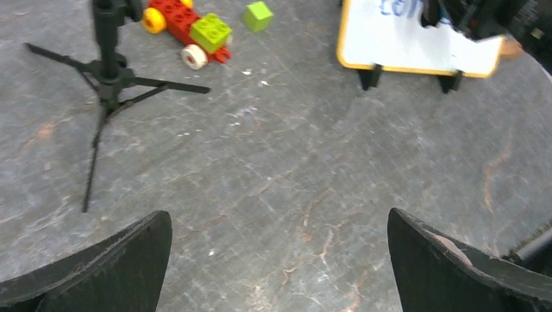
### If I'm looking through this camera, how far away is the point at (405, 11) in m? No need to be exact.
0.51 m.

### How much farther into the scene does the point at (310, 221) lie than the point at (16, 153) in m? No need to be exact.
0.07 m.

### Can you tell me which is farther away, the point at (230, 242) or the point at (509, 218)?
The point at (509, 218).

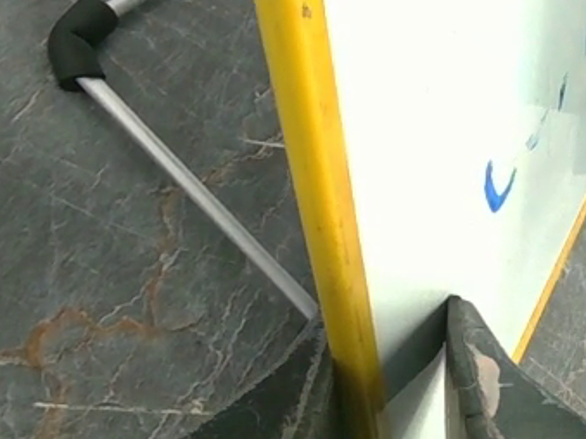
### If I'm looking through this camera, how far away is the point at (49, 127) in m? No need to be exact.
0.19 m.

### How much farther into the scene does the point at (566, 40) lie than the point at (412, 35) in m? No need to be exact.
0.07 m.

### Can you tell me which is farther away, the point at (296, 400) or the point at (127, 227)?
The point at (127, 227).

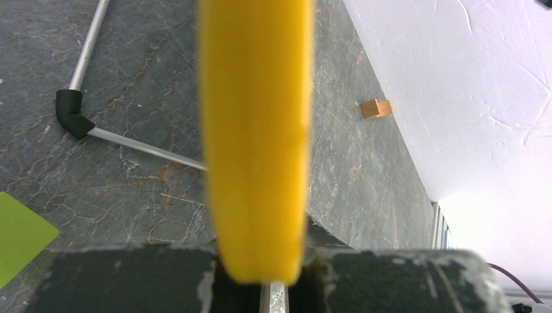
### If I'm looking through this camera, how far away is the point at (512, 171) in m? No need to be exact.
0.55 m.

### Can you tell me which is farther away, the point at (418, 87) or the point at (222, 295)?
The point at (418, 87).

